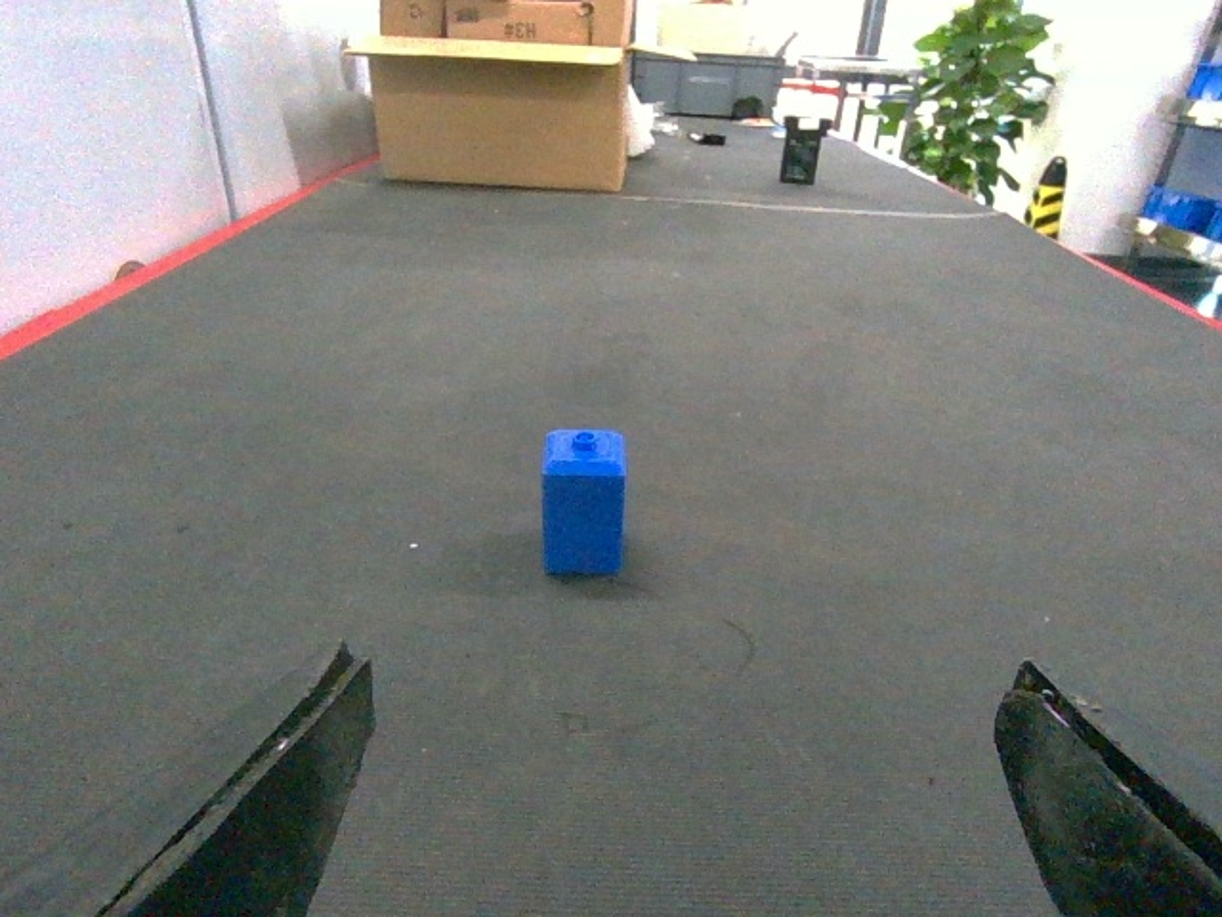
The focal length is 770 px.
Operator: whats closer to the camera the red border strip at x=48, y=323 or the blue crate at x=583, y=459
Robot: blue crate
Operator: Width of the blue crate at x=583, y=459 greater than 90 mm?
Robot: No.
Operator: Can you estimate how long the blue crate at x=583, y=459 is in mm? Just the number.
Robot: 83
